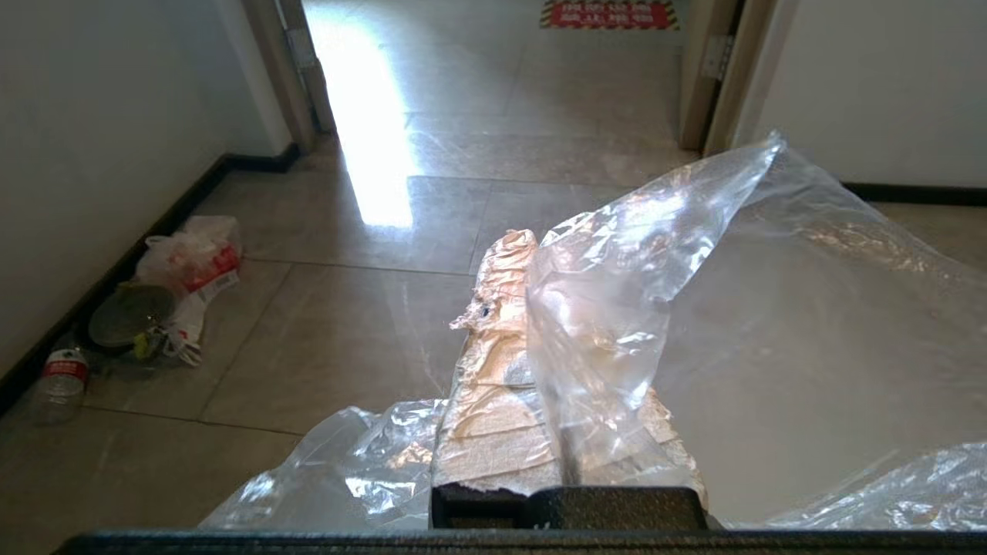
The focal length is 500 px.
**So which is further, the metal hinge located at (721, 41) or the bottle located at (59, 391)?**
The metal hinge.

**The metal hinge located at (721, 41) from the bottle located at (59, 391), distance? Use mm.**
1555 mm.

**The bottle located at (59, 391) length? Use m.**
0.154 m.

